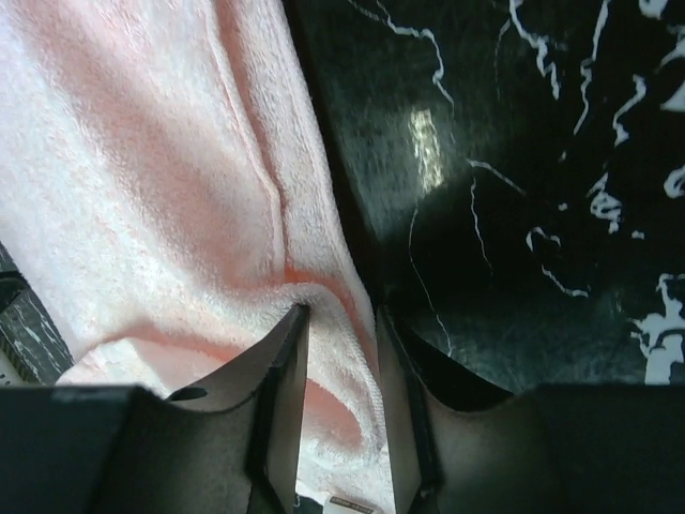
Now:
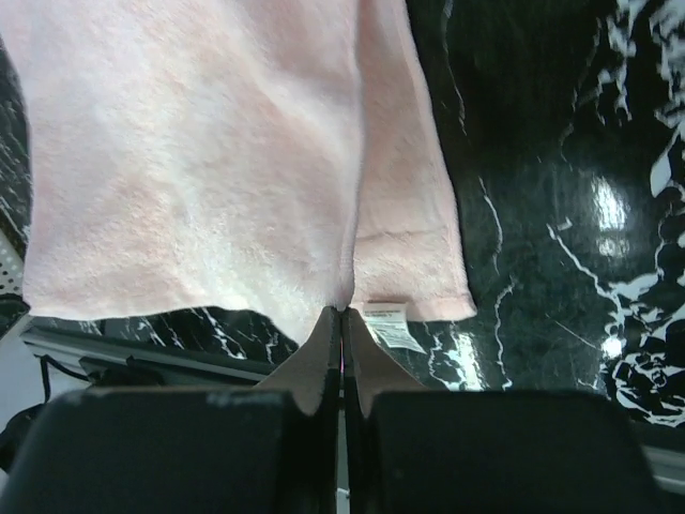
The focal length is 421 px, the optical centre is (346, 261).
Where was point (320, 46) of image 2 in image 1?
hidden
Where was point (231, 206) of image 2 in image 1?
hidden
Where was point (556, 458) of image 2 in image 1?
on the gripper
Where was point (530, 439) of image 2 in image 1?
on the gripper
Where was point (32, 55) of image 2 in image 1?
[17, 235]
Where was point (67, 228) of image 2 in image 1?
hidden
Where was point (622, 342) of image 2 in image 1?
out of view
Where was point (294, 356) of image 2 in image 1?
on the gripper
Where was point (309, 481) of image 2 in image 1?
on the gripper
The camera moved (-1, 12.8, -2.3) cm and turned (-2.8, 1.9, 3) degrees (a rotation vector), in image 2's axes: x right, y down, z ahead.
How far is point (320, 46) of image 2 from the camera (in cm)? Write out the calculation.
Same point in image 1: hidden, so can't triangulate
Depth: about 19.7 cm
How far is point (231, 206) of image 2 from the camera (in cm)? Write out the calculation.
Same point in image 1: hidden, so can't triangulate
Depth: about 25.9 cm
